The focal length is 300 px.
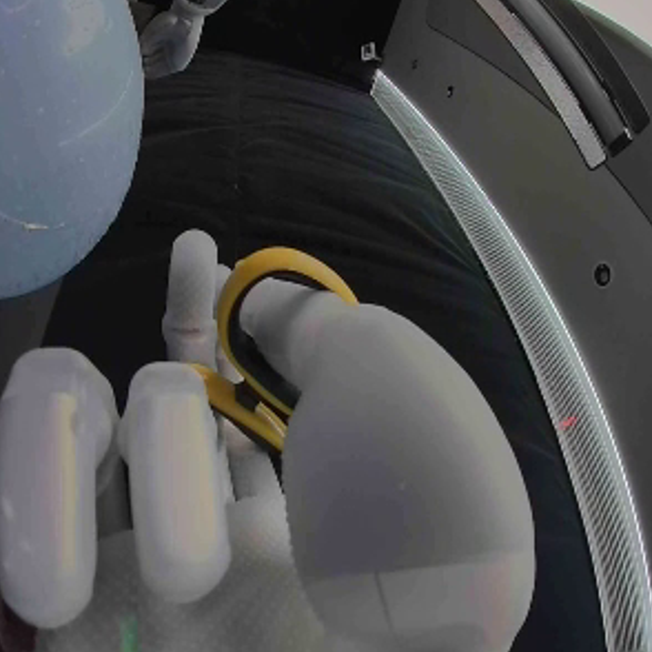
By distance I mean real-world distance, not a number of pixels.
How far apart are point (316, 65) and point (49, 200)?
9.672ft

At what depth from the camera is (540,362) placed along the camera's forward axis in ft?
4.091

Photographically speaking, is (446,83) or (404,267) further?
(446,83)

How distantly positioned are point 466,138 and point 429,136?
1.112ft

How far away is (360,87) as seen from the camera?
2.598m

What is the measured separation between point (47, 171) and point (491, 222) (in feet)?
5.993

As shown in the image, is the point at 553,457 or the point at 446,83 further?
the point at 446,83

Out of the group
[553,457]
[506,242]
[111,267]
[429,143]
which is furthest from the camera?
[429,143]

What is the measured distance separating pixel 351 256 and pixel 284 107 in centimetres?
110.8

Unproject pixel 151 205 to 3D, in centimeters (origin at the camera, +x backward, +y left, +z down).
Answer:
(-84.8, 56.0, -33.0)

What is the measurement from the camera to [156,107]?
1.230 metres

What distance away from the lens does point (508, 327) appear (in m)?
1.382

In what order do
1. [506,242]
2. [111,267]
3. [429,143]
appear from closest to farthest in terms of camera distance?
[111,267], [506,242], [429,143]

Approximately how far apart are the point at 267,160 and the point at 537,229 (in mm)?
1323

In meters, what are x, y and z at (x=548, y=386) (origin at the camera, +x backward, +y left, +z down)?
(-1.196, -1.059, 0.207)

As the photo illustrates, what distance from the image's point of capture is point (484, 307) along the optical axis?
4.512 feet

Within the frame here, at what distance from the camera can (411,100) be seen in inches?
83.49

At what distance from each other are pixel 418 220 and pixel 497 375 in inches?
29.18

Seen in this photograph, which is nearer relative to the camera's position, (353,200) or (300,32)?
(353,200)

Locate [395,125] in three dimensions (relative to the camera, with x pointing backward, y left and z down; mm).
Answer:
(-2281, -603, -1334)

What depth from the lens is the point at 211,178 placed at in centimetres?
103.0

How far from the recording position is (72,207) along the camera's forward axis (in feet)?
0.346

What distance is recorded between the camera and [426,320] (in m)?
1.120
